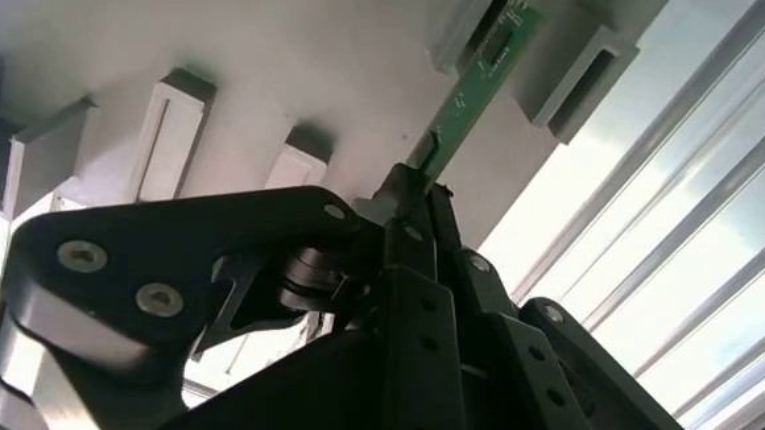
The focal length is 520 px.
The span of the thin green ram stick @ (483, 74) along its longest direction is 56 mm.
